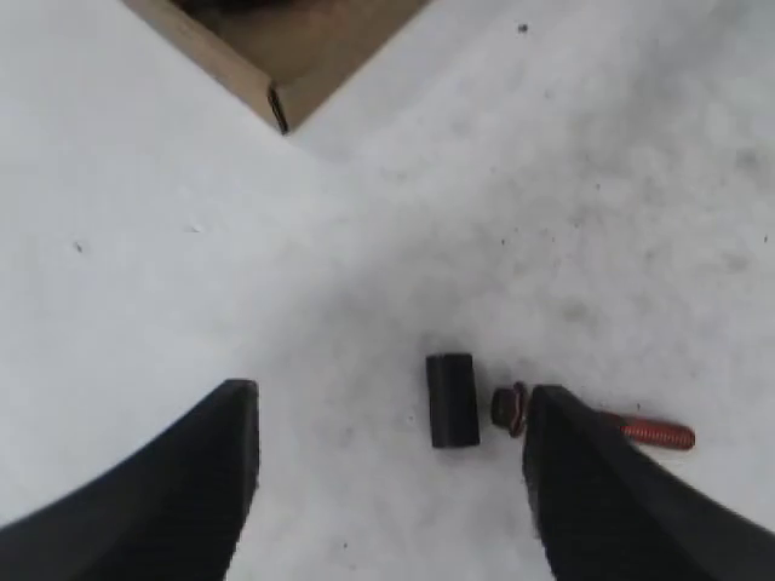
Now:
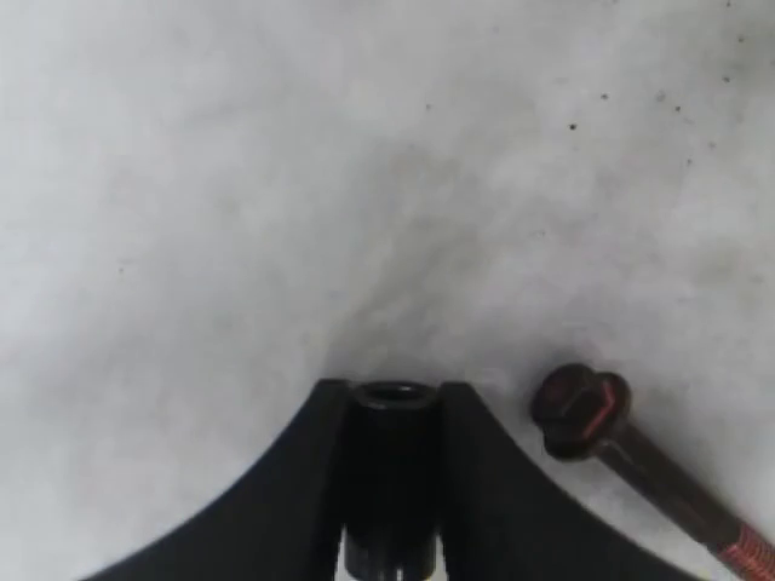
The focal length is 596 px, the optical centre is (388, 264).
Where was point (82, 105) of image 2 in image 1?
[262, 224]
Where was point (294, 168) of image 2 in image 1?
[358, 259]
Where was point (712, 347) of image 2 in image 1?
[572, 366]
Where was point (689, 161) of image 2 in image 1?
[553, 269]
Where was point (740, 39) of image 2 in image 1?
[574, 215]
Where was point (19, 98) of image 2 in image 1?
[234, 219]
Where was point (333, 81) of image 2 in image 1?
[381, 221]
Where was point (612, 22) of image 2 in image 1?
[512, 204]
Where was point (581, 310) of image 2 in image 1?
[501, 340]
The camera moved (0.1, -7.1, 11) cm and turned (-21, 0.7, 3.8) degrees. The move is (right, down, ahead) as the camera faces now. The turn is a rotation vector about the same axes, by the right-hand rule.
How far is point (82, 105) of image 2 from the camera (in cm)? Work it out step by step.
Match in image 1: (262, 224)
Lens distortion: small
With the camera's turn undone = (262, 224) rotated by (21, -0.7, -3.8) degrees = (231, -2)
Parallax in x = 231 - 82 = 149 px
Pixels from centre = 231 - 388 = -157 px
Depth = (focal length × move right - pixels from centre × move ahead) / parallax = (596 × 0.1 - (-157) × 11) / 149 = (59.6 - (-1727)) / 149 = 1786.6 / 149 = 12.0 cm
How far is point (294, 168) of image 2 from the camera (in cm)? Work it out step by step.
Match in image 1: (358, 259)
Lens distortion: small
With the camera's turn undone = (358, 259) rotated by (21, -0.7, -3.8) degrees = (340, 32)
Parallax in y = 32 - 168 = -136 px
Pixels from centre = 32 - 264 = -232 px
Depth = (focal length × move down - pixels from centre × move ahead) / parallax = (596 × (-7.1) - (-232) × 11) / (-136) = (-4231.6 - (-2552)) / (-136) = -1679.6 / (-136) = 12.3 cm
